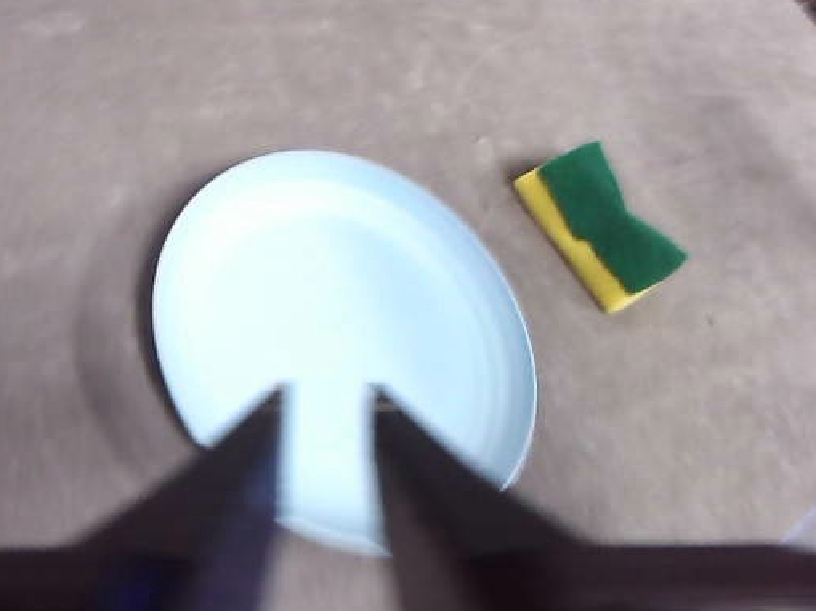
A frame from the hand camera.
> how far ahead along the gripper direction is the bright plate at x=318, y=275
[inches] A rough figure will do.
9 inches ahead.
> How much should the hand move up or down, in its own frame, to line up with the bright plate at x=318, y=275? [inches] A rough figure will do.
It's 3 inches down.
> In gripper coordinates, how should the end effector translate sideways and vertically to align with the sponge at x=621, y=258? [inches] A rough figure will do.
Move the gripper 7 inches right and 3 inches down.
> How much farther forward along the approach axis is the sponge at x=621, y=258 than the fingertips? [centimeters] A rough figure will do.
Around 30 centimeters to go.
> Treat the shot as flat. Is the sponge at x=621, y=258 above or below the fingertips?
The sponge at x=621, y=258 appears above the fingertips in the shot.
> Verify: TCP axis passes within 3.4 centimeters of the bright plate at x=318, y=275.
no
